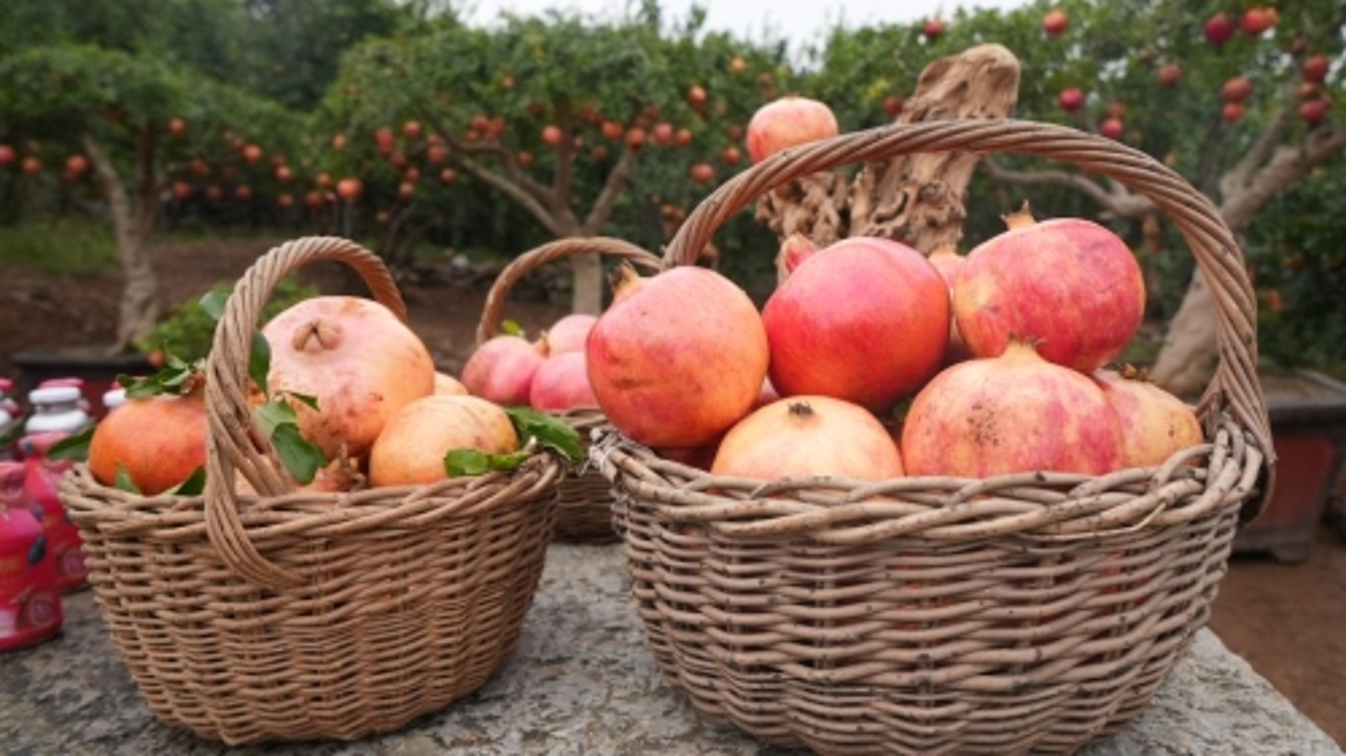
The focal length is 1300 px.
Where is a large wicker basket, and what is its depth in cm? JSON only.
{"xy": [310, 566], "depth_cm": 61.4}
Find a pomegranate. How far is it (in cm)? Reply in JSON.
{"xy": [1010, 421], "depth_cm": 58.0}
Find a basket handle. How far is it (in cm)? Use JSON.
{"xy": [1048, 146], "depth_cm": 65.0}
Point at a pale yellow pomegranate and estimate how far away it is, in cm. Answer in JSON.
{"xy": [345, 369], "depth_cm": 72.0}
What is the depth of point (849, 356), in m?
0.649
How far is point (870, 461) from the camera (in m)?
0.602
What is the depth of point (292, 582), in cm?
60.8
